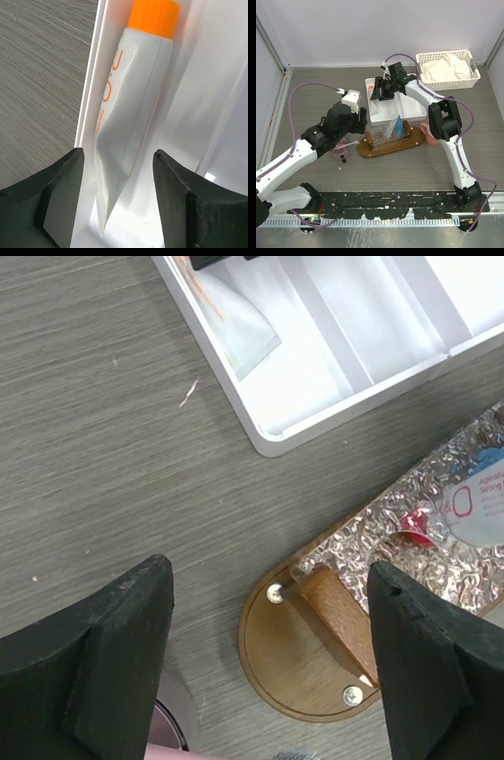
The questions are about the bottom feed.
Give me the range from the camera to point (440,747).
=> around 80 millimeters
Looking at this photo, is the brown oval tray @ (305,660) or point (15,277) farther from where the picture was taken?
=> point (15,277)
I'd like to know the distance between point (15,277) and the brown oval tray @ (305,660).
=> around 330 millimeters
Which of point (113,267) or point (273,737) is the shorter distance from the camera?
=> point (273,737)
